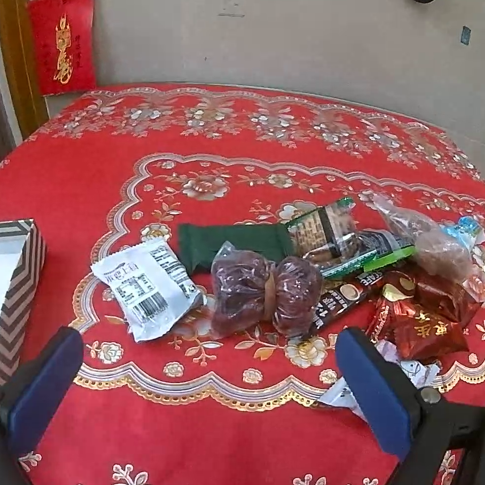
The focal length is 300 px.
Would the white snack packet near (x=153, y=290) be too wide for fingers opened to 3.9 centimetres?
yes
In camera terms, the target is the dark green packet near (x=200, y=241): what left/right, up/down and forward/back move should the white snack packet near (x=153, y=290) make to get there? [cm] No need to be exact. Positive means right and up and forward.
[3, 3, 5]
